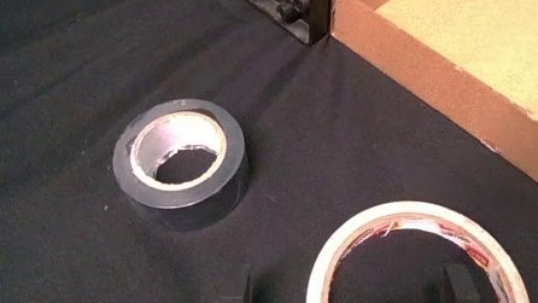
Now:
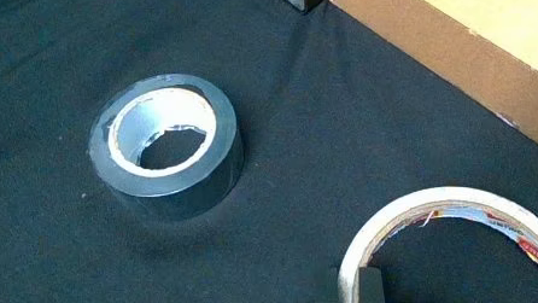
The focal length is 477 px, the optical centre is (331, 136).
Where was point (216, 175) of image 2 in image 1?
[226, 190]
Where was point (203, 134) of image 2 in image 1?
[213, 154]
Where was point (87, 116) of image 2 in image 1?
[110, 135]
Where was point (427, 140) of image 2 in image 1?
[418, 163]
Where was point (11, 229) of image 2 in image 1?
[41, 238]
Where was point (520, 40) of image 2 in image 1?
[503, 74]
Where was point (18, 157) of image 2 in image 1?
[47, 173]
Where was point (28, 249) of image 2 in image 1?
[57, 256]
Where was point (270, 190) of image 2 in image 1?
[276, 206]
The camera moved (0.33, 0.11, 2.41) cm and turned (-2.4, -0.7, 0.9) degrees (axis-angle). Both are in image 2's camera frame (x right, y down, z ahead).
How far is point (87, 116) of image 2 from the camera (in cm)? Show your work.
In image 1: (110, 135)
Lens distortion: small
Corrected for the turn = (110, 135) rotated by (2.4, 0.7, -0.9) degrees = (117, 118)
Parallax in x = 117 − 87 = 30 px
Pixels from centre = 117 − 331 = -214 px
Depth = (focal length × move right − pixels from centre × move ahead) ÷ parallax = (477 × 0.33 − (-214) × 2.41) ÷ 30 = (157.41 − (-515.74)) ÷ 30 = 673.15 ÷ 30 = 22.4 cm
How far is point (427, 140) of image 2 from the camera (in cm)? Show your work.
In image 1: (418, 163)
Lens distortion: small
Corrected for the turn = (418, 163) rotated by (2.4, 0.7, -0.9) degrees = (424, 142)
Parallax in x = 424 − 427 = -3 px, too small to triangulate
Depth by eye ≈ 21.8 cm
